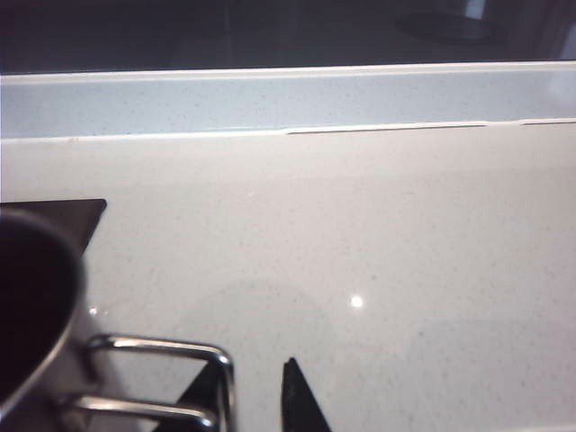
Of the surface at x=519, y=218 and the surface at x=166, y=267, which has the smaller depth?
The surface at x=166, y=267.

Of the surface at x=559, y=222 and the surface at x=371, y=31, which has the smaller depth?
The surface at x=559, y=222.

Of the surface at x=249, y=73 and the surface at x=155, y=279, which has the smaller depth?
The surface at x=155, y=279.

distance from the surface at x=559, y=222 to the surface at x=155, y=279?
Approx. 26.0 cm.

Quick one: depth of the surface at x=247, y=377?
Approx. 18.3 cm.

